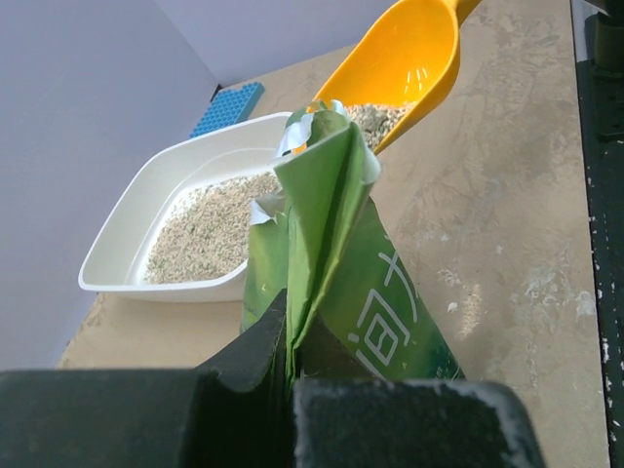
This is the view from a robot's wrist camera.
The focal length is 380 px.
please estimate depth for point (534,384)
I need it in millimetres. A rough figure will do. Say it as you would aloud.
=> Two hundred eighty-one millimetres.
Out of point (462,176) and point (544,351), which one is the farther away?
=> Point (462,176).
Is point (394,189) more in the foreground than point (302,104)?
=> Yes.
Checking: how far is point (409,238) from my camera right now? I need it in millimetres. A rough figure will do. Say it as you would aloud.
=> Four hundred nine millimetres.
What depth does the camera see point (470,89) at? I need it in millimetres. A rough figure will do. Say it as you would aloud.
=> Four hundred ninety-four millimetres.
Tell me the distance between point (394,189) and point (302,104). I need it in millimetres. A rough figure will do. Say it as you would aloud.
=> Three hundred seven millimetres.
